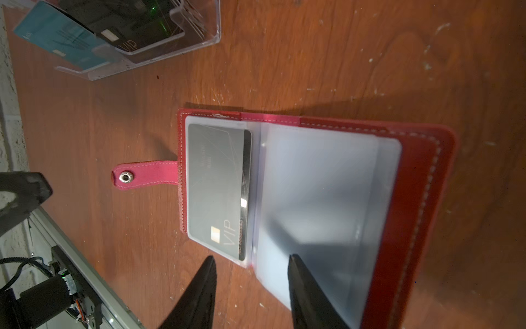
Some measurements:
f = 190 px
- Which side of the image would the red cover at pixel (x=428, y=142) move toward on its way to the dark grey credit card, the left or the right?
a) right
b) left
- b
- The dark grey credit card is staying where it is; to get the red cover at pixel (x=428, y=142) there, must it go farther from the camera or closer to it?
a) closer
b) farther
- b
